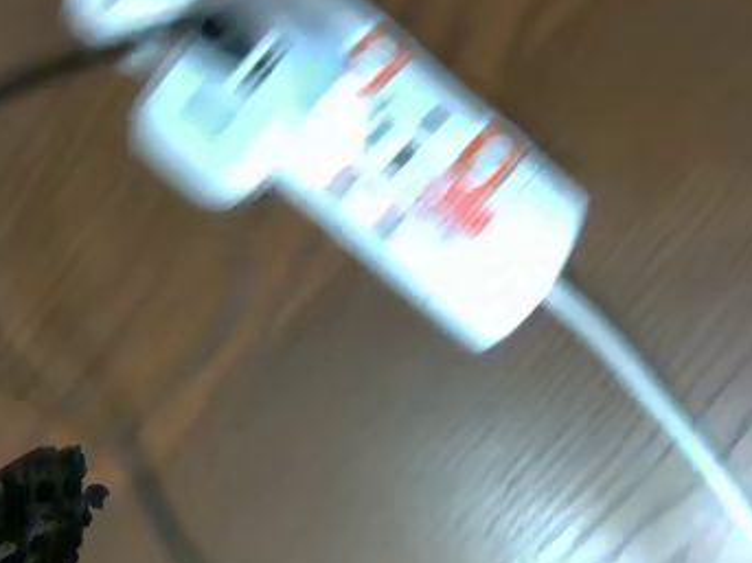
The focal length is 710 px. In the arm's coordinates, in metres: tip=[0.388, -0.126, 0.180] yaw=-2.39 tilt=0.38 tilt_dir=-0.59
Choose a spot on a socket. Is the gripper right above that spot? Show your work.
Socket: at (347, 147)
Going straight down, the gripper lands at: (449, 302)
Offset right in the picture ~ -0.037 m
Offset up in the picture ~ 0.056 m
Picture right, in the arm's axes = (cos(yaw), sin(yaw)) = (cos(-2.39), sin(-2.39)) = (-0.731, -0.683)
Picture up, in the arm's axes = (-sin(yaw), cos(yaw)) = (0.683, -0.731)
Move = offset right * picture right + offset up * picture up = -0.037 * (-0.731, -0.683) + 0.056 * (0.683, -0.731) = (0.065, -0.016) m
New position = tip + move = (0.388, -0.126) + (0.065, -0.016) = (0.453, -0.142) m
Distance to move = sqrt(0.065**2 + (-0.016)**2) = 0.067 m
Lined up (within 0.02 m)? 0.067 >= 0.02, so no
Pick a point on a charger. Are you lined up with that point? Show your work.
Charger: at (211, 121)
Going straight down, the gripper lands at: (449, 302)
Offset right in the picture ~ -0.076 m
Offset up in the picture ~ 0.063 m
Picture right, in the arm's axes = (cos(yaw), sin(yaw)) = (cos(-2.39), sin(-2.39)) = (-0.731, -0.683)
Picture up, in the arm's axes = (-sin(yaw), cos(yaw)) = (0.683, -0.731)
Move = offset right * picture right + offset up * picture up = -0.076 * (-0.731, -0.683) + 0.063 * (0.683, -0.731) = (0.099, 0.006) m
New position = tip + move = (0.388, -0.126) + (0.099, 0.006) = (0.487, -0.120) m
Distance to move = sqrt(0.099**2 + 0.006**2) = 0.099 m
Lined up (within 0.02 m)? 0.099 >= 0.02, so no
